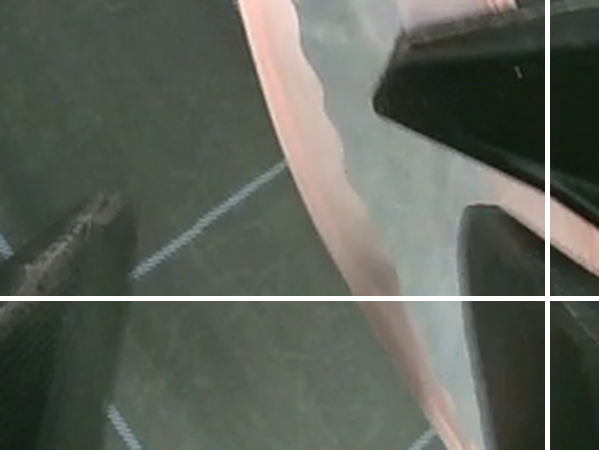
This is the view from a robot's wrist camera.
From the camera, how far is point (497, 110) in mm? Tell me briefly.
I'd estimate 120mm.
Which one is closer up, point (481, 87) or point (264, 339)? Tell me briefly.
Point (481, 87), by the look of it.
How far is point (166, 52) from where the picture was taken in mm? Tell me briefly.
About 297mm from the camera.
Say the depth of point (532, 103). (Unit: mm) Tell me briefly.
117mm, roughly.
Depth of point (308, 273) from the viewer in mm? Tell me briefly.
Roughly 315mm.
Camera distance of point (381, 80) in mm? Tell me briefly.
Roughly 126mm from the viewpoint.
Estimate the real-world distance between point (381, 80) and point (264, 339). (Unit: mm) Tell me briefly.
Straight line: 190mm.
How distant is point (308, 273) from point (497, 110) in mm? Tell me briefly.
Around 199mm, point to point.
